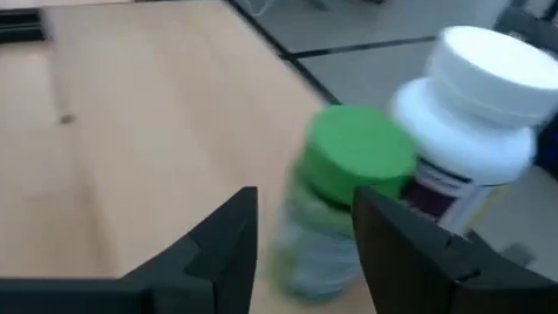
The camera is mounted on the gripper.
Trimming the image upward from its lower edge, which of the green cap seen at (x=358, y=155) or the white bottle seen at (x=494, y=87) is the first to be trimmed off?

The green cap.

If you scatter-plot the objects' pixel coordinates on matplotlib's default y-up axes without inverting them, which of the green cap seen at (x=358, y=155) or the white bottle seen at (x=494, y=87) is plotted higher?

The green cap.

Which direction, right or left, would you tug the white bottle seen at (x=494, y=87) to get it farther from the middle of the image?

Right.

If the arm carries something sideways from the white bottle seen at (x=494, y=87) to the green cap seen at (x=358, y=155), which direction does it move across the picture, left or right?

Left.

